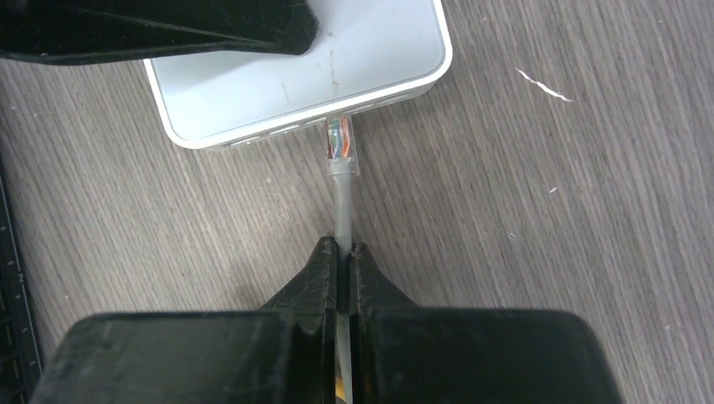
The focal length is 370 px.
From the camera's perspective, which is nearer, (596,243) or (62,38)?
(62,38)

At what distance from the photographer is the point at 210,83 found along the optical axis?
0.401 feet

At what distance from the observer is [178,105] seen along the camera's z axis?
0.404 feet

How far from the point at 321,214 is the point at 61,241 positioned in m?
0.111

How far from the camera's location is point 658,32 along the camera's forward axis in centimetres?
14.3

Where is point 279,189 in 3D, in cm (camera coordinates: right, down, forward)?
(-3.0, -0.7, 15.0)

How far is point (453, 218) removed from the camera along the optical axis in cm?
15.1

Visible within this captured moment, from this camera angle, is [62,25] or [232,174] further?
[232,174]

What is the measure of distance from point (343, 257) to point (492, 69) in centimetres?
9.5

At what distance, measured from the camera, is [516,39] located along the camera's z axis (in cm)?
14.4

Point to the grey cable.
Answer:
(343, 206)

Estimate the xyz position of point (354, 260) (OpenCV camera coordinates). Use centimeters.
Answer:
(0.0, 1.7, 11.5)

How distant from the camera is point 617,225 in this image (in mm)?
150

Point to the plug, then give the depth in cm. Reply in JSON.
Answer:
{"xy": [341, 146], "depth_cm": 13.1}

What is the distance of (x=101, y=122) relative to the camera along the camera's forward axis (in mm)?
148

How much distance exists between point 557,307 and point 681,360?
59 millimetres

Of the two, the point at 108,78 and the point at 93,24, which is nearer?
the point at 93,24

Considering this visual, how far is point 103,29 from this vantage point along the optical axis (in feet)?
0.273

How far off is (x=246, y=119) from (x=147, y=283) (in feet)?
0.283
